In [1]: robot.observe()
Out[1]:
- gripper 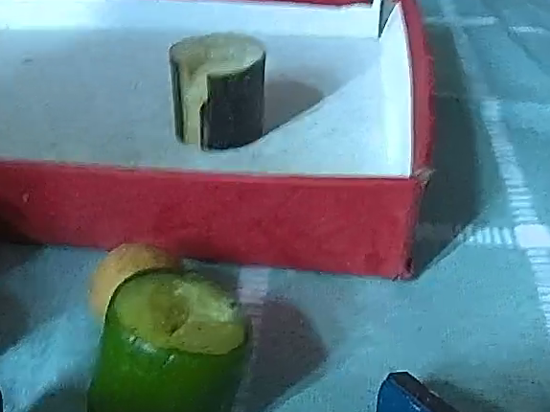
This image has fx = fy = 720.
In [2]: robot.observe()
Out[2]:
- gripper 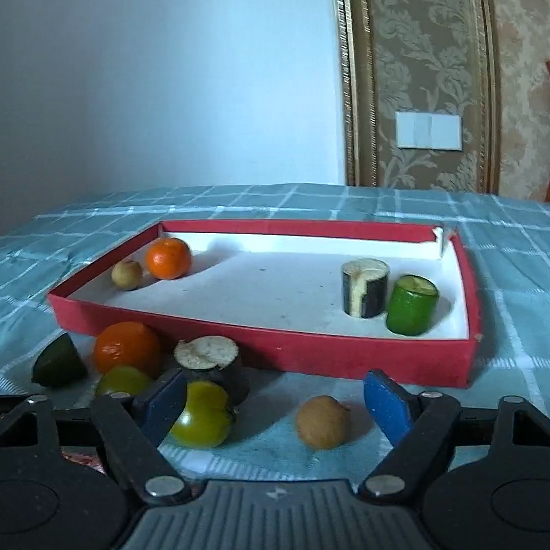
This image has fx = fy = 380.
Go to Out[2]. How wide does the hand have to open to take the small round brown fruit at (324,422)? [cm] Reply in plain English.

2.7 cm or so.

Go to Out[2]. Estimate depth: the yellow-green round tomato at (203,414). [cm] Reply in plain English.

The yellow-green round tomato at (203,414) sits about 16.6 cm away.

